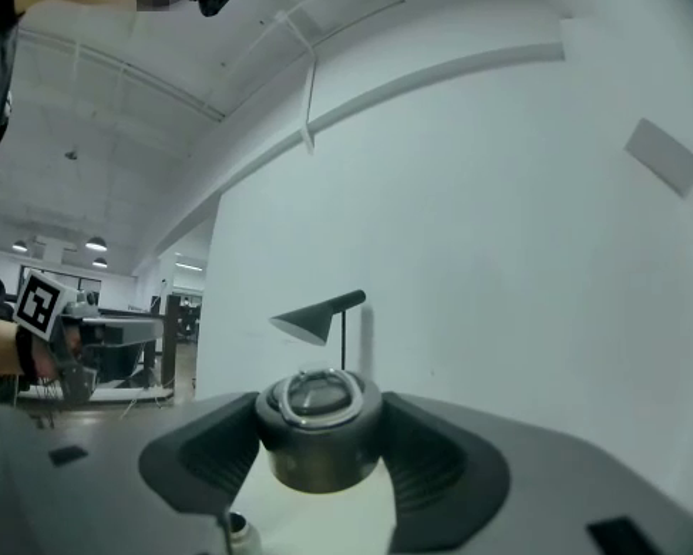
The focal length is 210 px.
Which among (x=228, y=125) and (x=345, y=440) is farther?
(x=228, y=125)

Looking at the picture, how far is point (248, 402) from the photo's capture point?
86mm

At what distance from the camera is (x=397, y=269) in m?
0.658

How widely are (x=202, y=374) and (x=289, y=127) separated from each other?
1703mm

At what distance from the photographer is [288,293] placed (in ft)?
2.922

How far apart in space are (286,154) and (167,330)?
2.281 meters

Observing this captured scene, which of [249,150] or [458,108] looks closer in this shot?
[458,108]

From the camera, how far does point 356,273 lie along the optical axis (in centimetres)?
73.3

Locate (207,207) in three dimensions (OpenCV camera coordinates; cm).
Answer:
(-133.5, -70.9, 178.3)

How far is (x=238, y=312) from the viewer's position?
1083 millimetres

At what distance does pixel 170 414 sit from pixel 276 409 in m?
0.047

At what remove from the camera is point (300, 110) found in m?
1.062

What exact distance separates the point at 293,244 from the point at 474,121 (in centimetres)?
83.6

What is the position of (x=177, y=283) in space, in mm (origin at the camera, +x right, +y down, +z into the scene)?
(-3885, 112, 4056)

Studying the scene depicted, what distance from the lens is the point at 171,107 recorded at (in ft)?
5.840

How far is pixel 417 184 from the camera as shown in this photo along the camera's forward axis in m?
0.673

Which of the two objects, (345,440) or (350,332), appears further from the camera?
(350,332)
